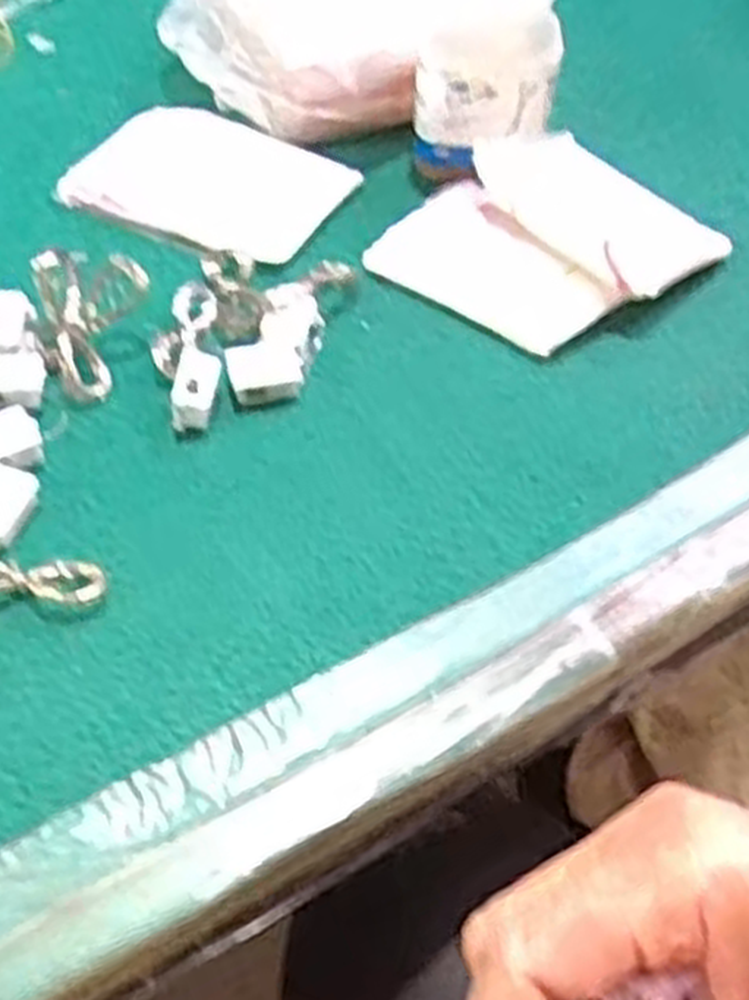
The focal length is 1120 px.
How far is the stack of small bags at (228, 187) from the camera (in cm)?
52.2
